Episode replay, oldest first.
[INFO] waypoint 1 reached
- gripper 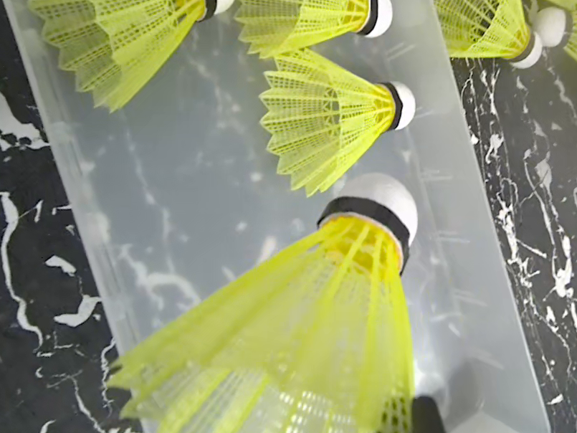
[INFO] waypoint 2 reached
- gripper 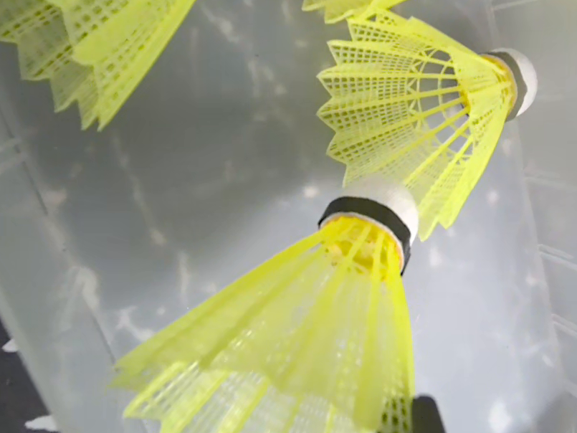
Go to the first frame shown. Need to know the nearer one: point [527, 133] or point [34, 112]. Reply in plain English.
Point [34, 112] is closer.
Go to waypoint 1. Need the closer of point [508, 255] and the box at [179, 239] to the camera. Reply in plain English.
The box at [179, 239] is the nearer one.
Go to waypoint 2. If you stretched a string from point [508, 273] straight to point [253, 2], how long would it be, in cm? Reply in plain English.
roughly 15 centimetres
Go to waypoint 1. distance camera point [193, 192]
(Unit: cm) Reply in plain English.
It's about 25 centimetres away.
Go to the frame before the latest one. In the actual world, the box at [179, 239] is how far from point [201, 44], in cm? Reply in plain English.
Straight line: 9 centimetres.
